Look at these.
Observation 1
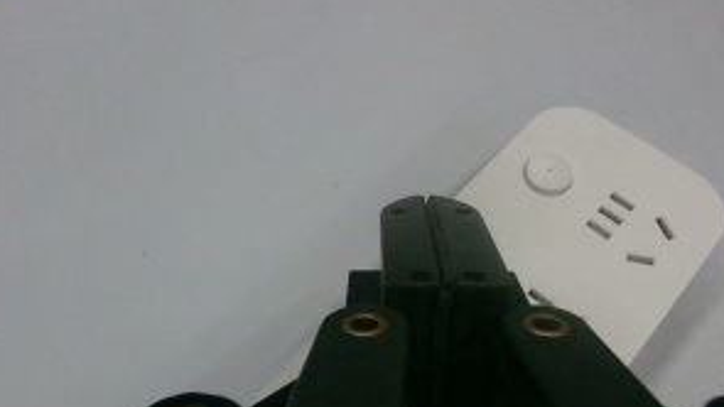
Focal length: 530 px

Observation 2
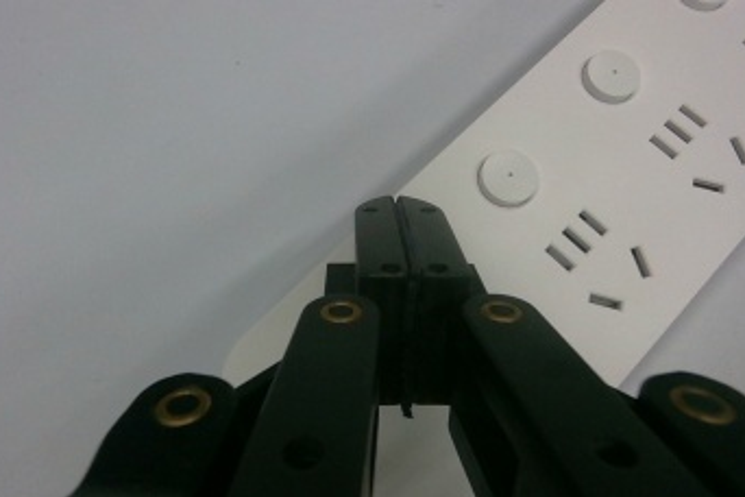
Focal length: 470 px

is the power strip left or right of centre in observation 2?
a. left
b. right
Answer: b
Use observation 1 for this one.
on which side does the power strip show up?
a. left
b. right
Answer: b
